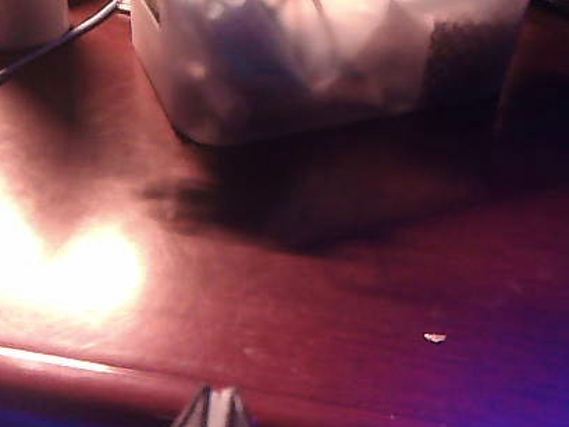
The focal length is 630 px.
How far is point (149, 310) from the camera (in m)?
0.246
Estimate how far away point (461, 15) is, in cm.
34.6
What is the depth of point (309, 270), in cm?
26.9
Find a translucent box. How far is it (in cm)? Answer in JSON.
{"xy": [245, 67], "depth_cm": 31.0}
